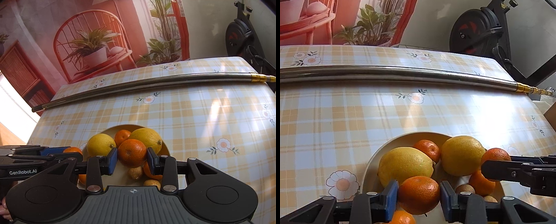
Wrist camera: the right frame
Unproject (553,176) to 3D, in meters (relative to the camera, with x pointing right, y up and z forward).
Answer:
(0.099, -0.043, 0.114)

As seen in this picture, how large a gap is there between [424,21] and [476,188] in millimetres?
1434

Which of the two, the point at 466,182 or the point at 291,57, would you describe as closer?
the point at 466,182

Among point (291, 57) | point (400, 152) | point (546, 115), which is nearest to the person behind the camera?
point (400, 152)

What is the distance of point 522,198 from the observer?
280 mm

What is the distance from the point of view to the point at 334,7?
610 millimetres

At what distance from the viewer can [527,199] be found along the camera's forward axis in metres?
0.28

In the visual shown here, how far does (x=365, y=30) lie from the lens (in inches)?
32.71

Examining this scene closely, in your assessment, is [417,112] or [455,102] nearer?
[417,112]

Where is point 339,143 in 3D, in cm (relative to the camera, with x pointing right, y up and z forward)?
(-10.6, -4.0, 25.2)

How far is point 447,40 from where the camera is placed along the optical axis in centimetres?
160.3

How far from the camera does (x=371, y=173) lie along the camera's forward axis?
0.21m

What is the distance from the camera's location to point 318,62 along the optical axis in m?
0.36

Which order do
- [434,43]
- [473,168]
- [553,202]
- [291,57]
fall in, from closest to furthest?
[473,168] → [553,202] → [291,57] → [434,43]

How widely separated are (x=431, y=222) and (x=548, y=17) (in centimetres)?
139.4

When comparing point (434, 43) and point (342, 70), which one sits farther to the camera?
point (434, 43)

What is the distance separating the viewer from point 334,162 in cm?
23.0

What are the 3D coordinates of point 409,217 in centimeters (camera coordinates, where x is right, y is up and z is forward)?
(-0.8, -10.7, 18.2)

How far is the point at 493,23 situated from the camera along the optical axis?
1.09 m

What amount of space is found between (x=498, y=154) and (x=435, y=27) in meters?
1.49

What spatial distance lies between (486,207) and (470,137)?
17.5 centimetres

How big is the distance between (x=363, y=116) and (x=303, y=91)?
118 millimetres

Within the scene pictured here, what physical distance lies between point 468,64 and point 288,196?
0.53m
